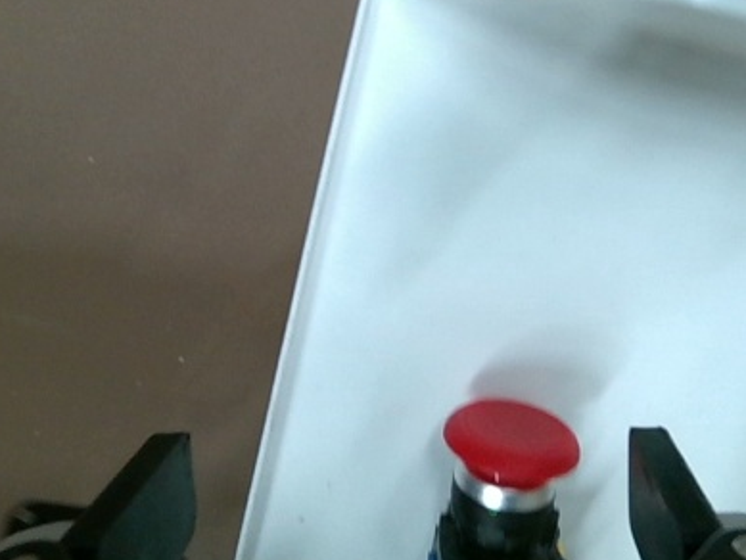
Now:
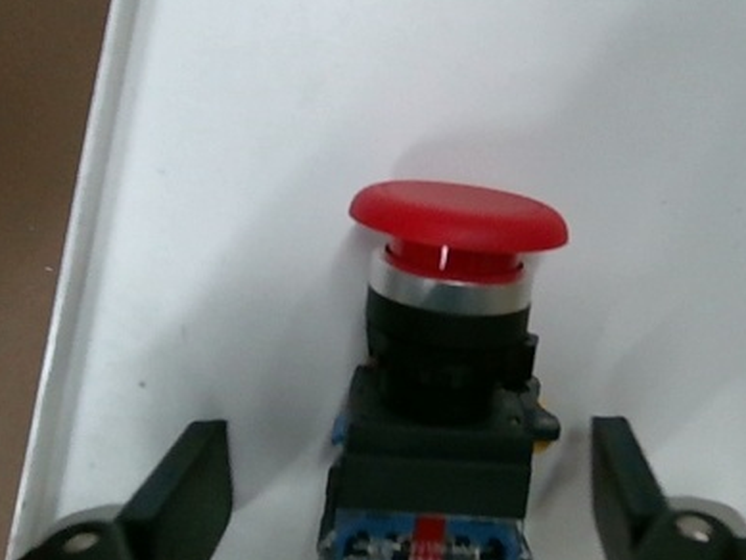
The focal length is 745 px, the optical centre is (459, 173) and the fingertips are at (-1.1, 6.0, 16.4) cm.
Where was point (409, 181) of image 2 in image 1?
[481, 404]
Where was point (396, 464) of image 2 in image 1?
out of view
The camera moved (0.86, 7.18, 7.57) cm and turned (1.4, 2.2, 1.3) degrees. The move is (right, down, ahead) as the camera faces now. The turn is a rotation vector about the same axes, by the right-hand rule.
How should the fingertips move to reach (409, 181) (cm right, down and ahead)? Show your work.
Match in image 1: (481, 404)
Lens distortion: small
With the camera's turn undone = (481, 404) rotated by (-1.4, -2.2, -1.3) degrees = (458, 424)
Shift in y = 424 - 181 = 243 px
Pixels from centre = 424 - 173 = 251 px
Depth = (focal length * move down - pixels from centre * move ahead) / shift = (745 * 7.18 - 251 * 7.57) / 243 = (5349.1 - 1900.07) / 243 = 3449.03 / 243 = 14.2 cm
Right of the camera = (x - centre x) * depth / focal length = (409 - 459) * 14.2 / 745 = -1.0 cm
Down from the camera = (y - centre y) * depth / focal length = (181 - 173) * 14.2 / 745 = 0.2 cm
From the fingertips = (right, down, depth) - fingertips = (-1.0, 0.2, 14.2) - (-1.1, 6.0, 16.4) = (0.1, -5.8, -2.2) cm
Is that point where the fingertips would close? no
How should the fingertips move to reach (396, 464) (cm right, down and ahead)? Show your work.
Match in image 1: out of view, so can't triangulate
Depth by eye ~ 12.0 cm
Right of the camera = (x - centre x) * depth / focal length = (396 - 459) * 12.0 / 745 = -1.0 cm
Down from the camera = (y - centre y) * depth / focal length = (464 - 173) * 12.0 / 745 = 4.7 cm
From the fingertips = (right, down, depth) - fingertips = (-1.0, 4.7, 12.0) - (-1.1, 6.0, 16.4) = (0.1, -1.3, -4.4) cm
Is that point where the fingertips would close? maybe
